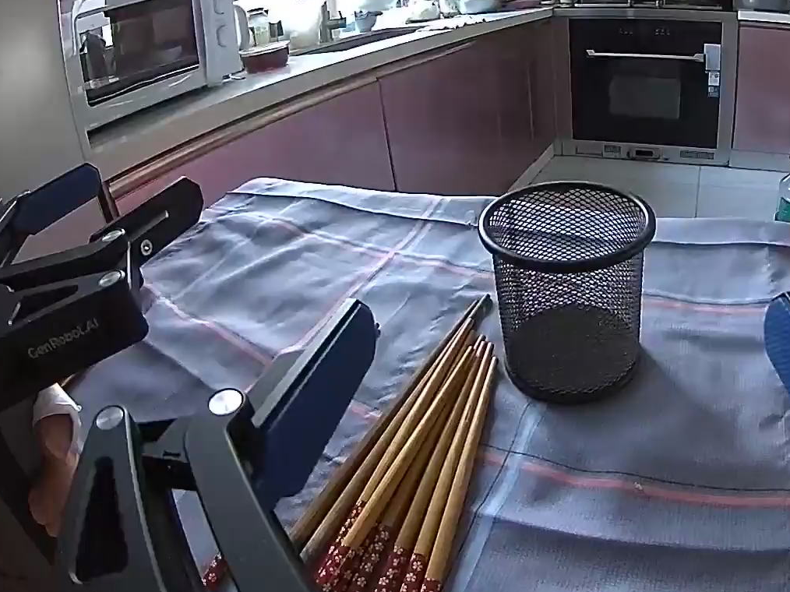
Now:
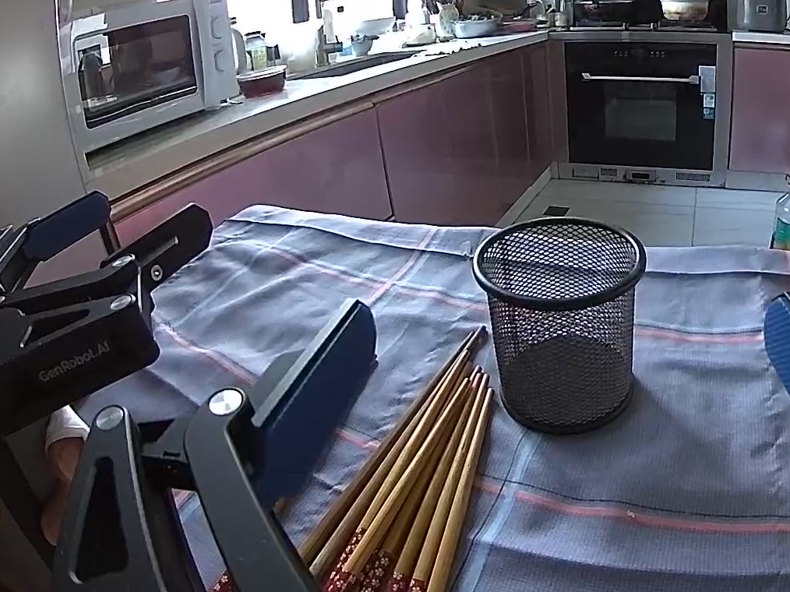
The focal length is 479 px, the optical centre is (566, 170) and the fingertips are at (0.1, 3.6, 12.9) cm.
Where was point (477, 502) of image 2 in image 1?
[480, 474]
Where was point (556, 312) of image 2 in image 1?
[563, 278]
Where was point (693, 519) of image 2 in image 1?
[701, 492]
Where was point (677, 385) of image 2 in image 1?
[684, 355]
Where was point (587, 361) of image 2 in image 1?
[594, 330]
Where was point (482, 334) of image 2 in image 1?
[486, 303]
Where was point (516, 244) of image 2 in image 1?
[522, 209]
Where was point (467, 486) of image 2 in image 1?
[469, 458]
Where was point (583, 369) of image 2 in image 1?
[589, 338]
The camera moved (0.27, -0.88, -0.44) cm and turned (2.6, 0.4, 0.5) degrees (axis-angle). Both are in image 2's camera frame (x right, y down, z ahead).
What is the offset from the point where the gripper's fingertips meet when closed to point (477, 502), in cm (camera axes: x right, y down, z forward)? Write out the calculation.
In image 1: (480, 474)
Lens distortion: too large to triangulate
Depth by eye ≈ 19.7 cm
Right of the camera ≈ -4.5 cm
Down from the camera ≈ 16.8 cm
From the fingertips = (right, down, depth) − fingertips = (-4.5, 16.8, 19.7) − (0.1, 3.6, 12.9) = (-4.6, 13.2, 6.8) cm
Between the fingers? no
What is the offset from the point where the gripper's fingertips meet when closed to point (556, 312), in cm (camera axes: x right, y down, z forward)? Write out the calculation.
In image 1: (563, 278)
Lens distortion: too large to triangulate
Depth by eye ≈ 20.8 cm
Right of the camera ≈ -0.4 cm
Down from the camera ≈ 6.4 cm
From the fingertips = (right, down, depth) − fingertips = (-0.4, 6.4, 20.8) − (0.1, 3.6, 12.9) = (-0.5, 2.8, 7.9) cm
Between the fingers? no
